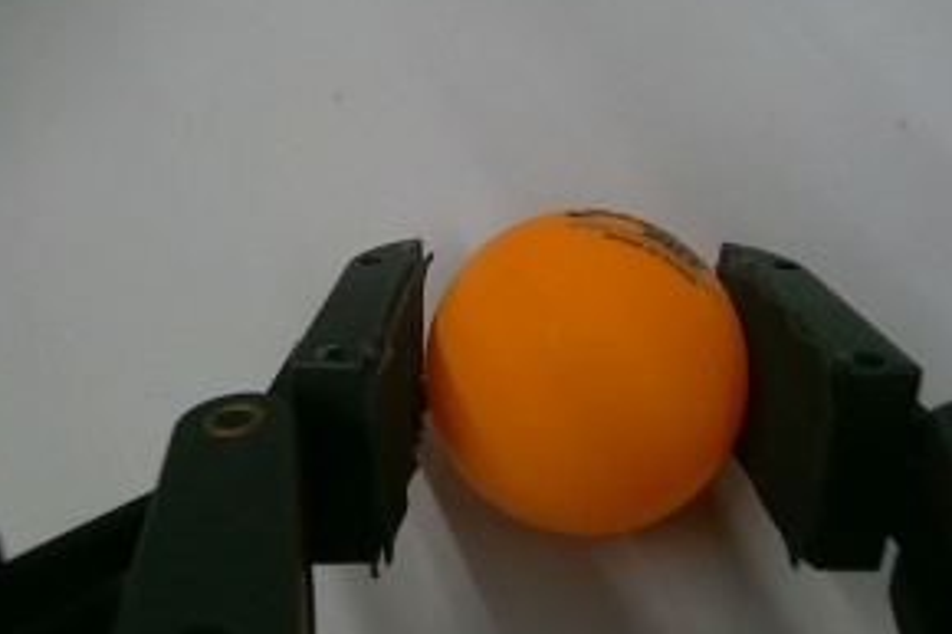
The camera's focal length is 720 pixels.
What's the actual width across the orange ball (centimetres)? Just the number. -> 3.4
